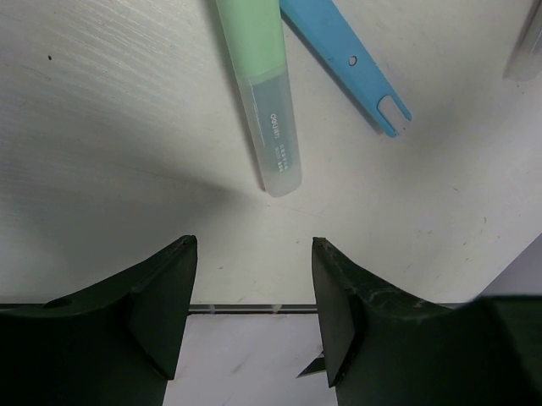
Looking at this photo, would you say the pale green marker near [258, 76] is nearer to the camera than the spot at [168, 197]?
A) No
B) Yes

B) Yes

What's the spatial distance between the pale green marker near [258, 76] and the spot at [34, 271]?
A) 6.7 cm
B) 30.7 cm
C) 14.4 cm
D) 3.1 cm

C) 14.4 cm

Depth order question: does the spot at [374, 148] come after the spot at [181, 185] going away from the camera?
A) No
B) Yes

B) Yes

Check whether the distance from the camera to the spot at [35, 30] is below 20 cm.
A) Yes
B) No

A) Yes

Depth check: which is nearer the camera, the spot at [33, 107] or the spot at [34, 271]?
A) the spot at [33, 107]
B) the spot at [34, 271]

A) the spot at [33, 107]

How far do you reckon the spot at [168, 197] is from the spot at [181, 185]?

0.9 cm.

